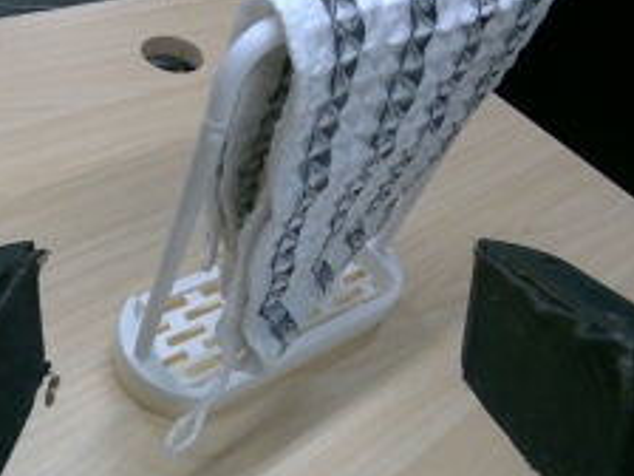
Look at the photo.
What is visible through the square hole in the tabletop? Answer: The hole is round, not square; its interior looks dark.
What's the range from the camera to the cloth located at (372, 134)? Use a full sentence. Answer: The cloth located at (372, 134) sits 205mm from the camera.
Compute the depth of pixel (358, 321) in camera coordinates. Use a full sentence. Answer: Measured from the camera, pixel (358, 321) is 326mm away.
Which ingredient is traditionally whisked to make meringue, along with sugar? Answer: Egg whites.
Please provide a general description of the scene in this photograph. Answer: A white rack with a slotted base stands on a light wood-grain surface, and a patterned textile hangs over its top bar. The dark jaws of a gripper appear at the left and right edges. A round hole is visible in the surface toward the back.
Pixel (264, 403) — depth? Use a full sentence. Answer: From the viewpoint of this photo, pixel (264, 403) is 302mm away.
